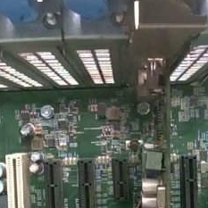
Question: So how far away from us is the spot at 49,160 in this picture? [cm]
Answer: 21.3 cm

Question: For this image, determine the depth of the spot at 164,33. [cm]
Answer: 10.2 cm

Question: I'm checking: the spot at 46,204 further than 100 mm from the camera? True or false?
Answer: True

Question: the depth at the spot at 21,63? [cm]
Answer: 14.2 cm

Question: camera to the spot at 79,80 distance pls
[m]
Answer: 0.188 m

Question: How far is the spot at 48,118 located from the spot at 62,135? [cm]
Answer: 1.3 cm

